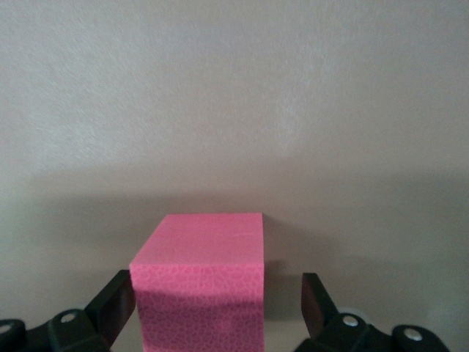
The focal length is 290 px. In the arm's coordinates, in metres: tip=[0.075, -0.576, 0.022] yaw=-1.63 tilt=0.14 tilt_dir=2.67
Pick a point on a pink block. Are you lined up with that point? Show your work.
Pink block: pixel (198, 270)
Spot straight below the gripper: (218, 286)
Gap right in the image ≈ -0.004 m
Gap up in the image ≈ 0.030 m
Image right, in the arm's axes = (cos(yaw), sin(yaw)) = (cos(-1.63), sin(-1.63)) = (-0.059, -0.998)
Image up, in the arm's axes = (-sin(yaw), cos(yaw)) = (0.998, -0.059)
Move = gap right * image right + gap up * image up = -0.004 * (-0.059, -0.998) + 0.030 * (0.998, -0.059) = (0.030, 0.002) m
Target = tip + move = (0.075, -0.576) + (0.030, 0.002) = (0.105, -0.574) m
Distance to move = sqrt(0.030^2 + 0.002^2) = 0.030 m
Lined up (within 0.02 m)? 0.030 >= 0.02, so no
